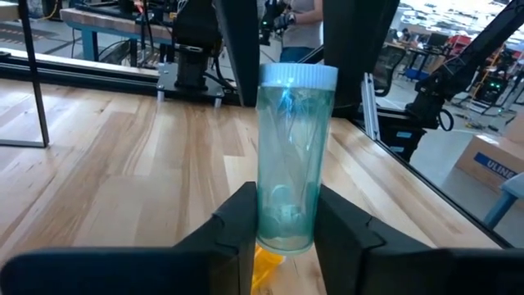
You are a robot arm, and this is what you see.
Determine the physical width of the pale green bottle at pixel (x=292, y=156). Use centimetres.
2.2 cm

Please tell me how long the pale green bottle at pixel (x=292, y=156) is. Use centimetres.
6.3 cm

